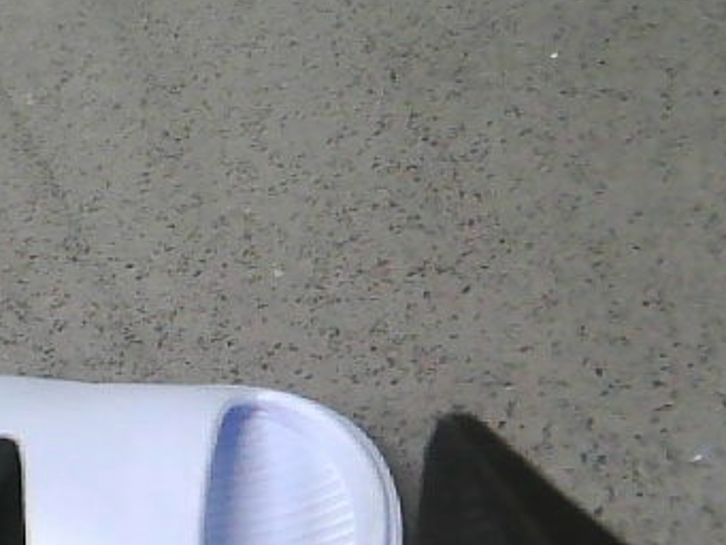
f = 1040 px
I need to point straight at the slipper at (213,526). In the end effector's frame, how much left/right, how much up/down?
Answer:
0.2 cm to the left, 10.6 cm down
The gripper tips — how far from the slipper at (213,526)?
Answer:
17.2 cm
